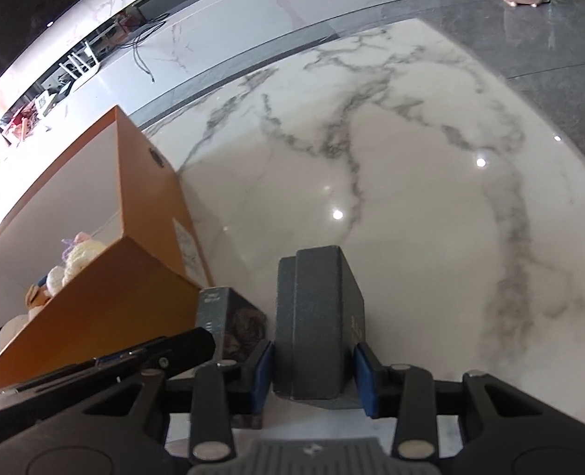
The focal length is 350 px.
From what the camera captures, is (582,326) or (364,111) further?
(364,111)

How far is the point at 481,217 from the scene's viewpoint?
24.3 cm

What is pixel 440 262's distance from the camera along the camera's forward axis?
0.776 feet

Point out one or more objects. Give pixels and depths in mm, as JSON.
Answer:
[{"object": "dark grey case", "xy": [316, 308], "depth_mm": 139}]

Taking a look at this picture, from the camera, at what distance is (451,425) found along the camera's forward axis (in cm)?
15.8

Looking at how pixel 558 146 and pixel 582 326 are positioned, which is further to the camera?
pixel 558 146

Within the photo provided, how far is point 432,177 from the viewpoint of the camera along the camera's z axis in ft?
0.91

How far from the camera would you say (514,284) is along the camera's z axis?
0.678 feet

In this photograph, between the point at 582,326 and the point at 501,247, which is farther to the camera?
the point at 501,247

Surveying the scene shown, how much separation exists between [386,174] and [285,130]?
0.14 metres

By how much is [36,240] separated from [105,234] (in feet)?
0.41

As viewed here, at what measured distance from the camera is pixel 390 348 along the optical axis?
21.8cm

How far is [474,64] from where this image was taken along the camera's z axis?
343 millimetres

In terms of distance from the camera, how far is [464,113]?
1.000 feet

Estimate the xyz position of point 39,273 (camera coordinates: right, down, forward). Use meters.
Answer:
(-0.369, 0.043, 0.405)

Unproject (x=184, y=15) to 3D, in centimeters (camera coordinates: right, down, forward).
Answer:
(-52.1, -105.8, 134.9)

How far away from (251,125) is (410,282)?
27.5 centimetres

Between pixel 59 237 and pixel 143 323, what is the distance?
27.8cm
